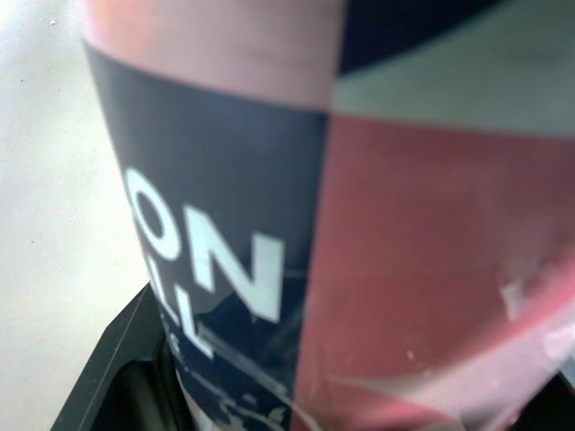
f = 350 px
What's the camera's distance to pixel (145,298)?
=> 74 millimeters
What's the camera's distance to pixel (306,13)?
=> 38 millimeters
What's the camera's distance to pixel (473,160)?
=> 37 millimeters
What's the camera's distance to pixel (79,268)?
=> 121 millimeters
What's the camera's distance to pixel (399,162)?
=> 36 millimeters
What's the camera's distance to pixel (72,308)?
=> 115 millimeters
